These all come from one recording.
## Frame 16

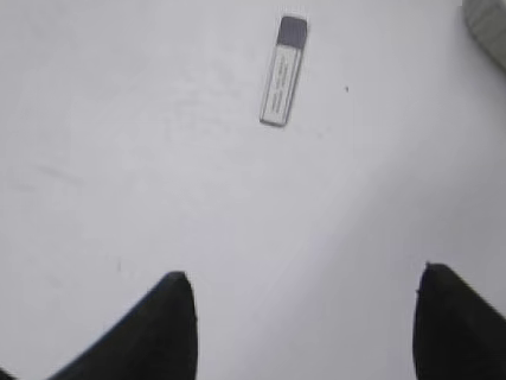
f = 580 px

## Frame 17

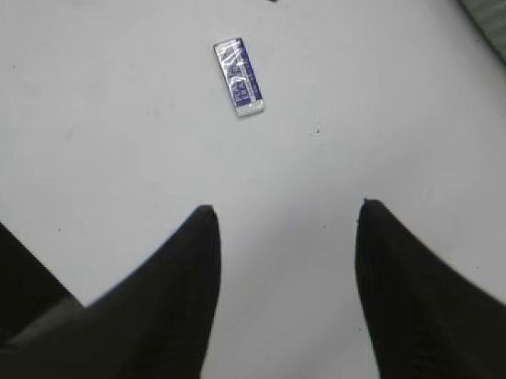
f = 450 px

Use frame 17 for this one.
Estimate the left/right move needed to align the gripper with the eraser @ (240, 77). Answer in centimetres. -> Left by 3.0 cm
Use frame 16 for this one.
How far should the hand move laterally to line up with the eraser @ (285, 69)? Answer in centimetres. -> Left by 0.8 cm
